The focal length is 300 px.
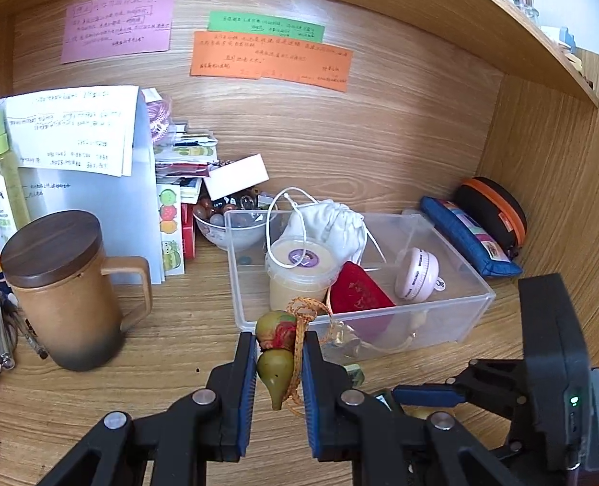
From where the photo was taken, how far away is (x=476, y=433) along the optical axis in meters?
0.20

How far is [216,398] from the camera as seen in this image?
2.87 inches

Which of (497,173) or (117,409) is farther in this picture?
(497,173)

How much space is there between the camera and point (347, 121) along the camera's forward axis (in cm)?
40.2

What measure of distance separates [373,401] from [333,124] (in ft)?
1.29

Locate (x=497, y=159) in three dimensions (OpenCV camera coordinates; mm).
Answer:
(377, -166, 451)

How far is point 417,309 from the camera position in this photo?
0.738ft

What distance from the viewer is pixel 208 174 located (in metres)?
0.29

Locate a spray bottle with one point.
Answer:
(0, 168)

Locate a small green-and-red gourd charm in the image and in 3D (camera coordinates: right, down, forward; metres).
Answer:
[275,374], at (-0.009, 0.053, 0.111)

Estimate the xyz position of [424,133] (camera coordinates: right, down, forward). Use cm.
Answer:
(21.2, -18.8, 44.2)

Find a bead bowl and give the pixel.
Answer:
[237, 225]

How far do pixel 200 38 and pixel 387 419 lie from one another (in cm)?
39.5

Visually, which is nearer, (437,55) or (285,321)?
(285,321)

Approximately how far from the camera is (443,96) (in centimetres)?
40.9

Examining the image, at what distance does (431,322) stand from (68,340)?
30.9 centimetres

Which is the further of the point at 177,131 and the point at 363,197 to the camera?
the point at 363,197

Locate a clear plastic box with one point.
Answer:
(242,292)

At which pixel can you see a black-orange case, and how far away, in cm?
(491, 210), 40.9 cm

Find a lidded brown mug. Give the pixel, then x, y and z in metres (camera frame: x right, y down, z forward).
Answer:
(64, 292), at (-0.154, 0.030, 0.147)

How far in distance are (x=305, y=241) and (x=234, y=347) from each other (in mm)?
124

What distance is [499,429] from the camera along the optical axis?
198mm

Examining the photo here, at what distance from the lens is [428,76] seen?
0.38 metres
